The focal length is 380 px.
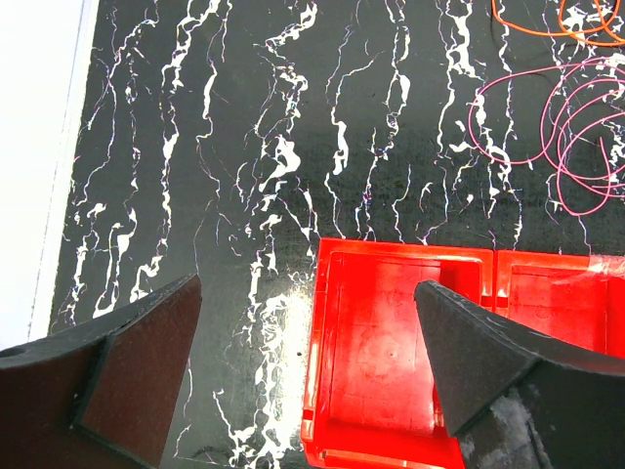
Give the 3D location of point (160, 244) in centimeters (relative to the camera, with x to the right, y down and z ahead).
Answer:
(-15.3, 0.7, 38.0)

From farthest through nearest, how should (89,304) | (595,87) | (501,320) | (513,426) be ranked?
(89,304), (595,87), (501,320), (513,426)

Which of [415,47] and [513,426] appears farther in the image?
[415,47]

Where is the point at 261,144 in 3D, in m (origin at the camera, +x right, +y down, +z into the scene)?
(-0.052, -0.093, 0.376)

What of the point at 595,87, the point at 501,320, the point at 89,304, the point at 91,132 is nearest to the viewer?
the point at 501,320

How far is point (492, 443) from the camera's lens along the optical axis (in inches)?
3.50

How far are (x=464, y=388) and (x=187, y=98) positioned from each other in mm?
387

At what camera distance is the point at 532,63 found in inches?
13.52

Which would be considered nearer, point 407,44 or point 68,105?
point 407,44

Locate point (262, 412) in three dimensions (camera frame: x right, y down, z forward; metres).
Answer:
(-0.047, 0.158, 0.344)

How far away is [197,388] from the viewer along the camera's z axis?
356mm

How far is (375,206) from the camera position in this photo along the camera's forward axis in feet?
1.15

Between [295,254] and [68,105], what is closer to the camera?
[295,254]

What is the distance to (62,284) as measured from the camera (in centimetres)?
39.2

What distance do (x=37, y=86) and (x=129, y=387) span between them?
18.17 inches

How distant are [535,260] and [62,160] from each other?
0.46 m

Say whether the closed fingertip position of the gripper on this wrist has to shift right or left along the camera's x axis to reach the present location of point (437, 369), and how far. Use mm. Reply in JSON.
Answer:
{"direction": "right", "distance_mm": 43}

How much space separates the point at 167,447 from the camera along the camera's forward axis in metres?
0.35

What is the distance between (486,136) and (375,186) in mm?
109

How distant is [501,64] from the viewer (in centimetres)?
34.8

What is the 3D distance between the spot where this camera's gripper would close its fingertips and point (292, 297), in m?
0.21

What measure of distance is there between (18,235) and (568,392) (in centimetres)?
49.8

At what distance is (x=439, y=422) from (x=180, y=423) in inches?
9.26

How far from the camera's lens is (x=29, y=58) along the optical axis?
40.8 cm

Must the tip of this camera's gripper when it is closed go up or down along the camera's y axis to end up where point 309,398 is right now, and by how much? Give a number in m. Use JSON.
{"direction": "down", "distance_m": 0.092}

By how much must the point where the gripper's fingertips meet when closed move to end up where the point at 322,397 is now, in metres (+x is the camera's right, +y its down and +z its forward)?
(0.009, 0.104, 0.145)

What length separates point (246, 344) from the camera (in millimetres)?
354
